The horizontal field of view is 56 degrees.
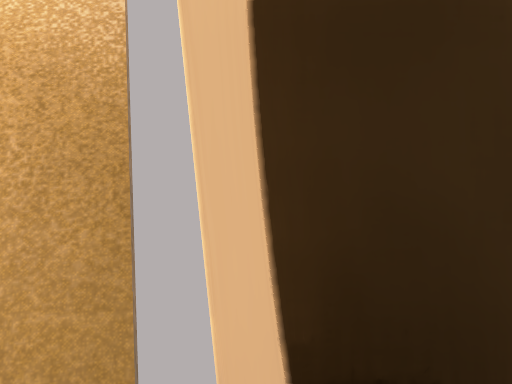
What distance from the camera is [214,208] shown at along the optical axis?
0.076m

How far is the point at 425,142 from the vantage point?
172 mm

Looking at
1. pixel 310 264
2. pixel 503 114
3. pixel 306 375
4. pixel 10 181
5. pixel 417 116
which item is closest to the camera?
pixel 503 114

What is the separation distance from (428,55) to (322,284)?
213 mm

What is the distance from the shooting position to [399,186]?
19.8cm

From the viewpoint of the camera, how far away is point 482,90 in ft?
0.446

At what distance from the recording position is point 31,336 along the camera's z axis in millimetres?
1050

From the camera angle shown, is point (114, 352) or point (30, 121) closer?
point (114, 352)

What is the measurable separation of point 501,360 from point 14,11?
1751 millimetres

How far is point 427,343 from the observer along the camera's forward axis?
18.7 centimetres

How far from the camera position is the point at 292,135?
39.4cm

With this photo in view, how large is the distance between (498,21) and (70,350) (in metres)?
1.096

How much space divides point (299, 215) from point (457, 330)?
239 mm

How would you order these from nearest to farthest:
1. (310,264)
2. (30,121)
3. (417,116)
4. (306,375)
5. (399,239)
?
(417,116), (399,239), (310,264), (306,375), (30,121)

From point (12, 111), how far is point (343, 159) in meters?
1.317

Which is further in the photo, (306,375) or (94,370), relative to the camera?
(94,370)

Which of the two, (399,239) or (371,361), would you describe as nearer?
(399,239)

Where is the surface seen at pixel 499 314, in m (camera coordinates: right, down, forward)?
(0.070, 0.035, 0.139)

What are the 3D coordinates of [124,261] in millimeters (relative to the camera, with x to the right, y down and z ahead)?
(-313, 165, 1147)

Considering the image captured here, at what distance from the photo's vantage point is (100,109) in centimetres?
136.7

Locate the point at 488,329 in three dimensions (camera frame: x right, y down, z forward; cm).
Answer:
(7.0, 4.1, 14.5)

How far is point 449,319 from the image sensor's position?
168 millimetres

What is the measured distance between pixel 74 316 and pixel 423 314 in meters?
1.032
